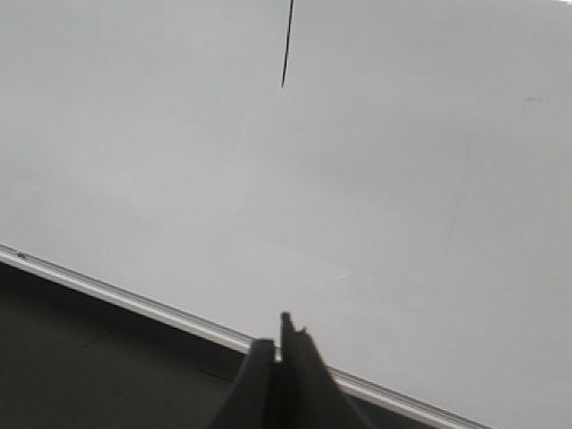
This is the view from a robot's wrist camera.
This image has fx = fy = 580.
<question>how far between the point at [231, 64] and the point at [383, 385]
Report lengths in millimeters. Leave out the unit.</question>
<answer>278</answer>
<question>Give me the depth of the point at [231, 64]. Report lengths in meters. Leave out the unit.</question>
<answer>0.415</answer>
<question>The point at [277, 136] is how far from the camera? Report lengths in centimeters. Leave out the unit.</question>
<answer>42.3</answer>
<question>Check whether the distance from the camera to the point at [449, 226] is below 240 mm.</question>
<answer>No</answer>
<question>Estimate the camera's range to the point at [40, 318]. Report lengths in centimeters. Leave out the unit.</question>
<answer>124.2</answer>
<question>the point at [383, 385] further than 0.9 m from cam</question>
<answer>No</answer>
